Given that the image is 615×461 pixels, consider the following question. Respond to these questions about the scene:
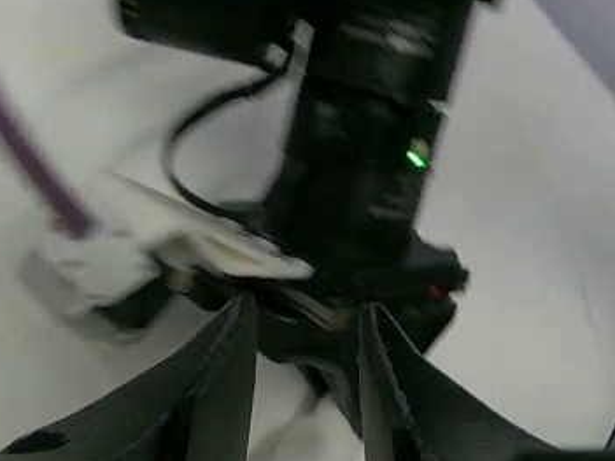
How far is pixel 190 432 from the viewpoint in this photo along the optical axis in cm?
8.2

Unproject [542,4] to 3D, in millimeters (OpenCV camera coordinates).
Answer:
(231, -222, 665)

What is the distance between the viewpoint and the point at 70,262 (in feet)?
0.63

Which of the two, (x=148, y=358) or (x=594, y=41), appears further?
(x=594, y=41)

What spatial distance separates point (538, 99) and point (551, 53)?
0.07 meters

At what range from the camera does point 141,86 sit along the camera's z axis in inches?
14.45

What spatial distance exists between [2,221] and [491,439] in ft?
0.89

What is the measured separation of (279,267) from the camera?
0.722 ft

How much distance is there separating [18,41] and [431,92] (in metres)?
0.22

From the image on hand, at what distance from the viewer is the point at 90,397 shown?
28.5cm

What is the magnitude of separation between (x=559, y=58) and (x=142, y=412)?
605 millimetres

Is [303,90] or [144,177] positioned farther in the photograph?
[144,177]

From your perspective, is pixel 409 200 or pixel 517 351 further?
pixel 517 351

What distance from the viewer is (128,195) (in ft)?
0.67

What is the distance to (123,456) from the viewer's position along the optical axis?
6.8 cm

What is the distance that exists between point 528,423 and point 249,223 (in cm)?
24.5

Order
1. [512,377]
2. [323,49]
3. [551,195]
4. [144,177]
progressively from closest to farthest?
1. [323,49]
2. [144,177]
3. [512,377]
4. [551,195]

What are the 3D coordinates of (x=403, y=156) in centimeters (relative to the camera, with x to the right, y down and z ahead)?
(3.3, -2.5, 23.5)

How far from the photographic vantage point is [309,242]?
0.789 feet

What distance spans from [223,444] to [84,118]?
271 mm

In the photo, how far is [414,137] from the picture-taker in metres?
0.23

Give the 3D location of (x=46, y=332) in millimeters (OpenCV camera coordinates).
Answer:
(-108, 42, 288)

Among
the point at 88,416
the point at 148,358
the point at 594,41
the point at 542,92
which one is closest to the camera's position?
the point at 88,416
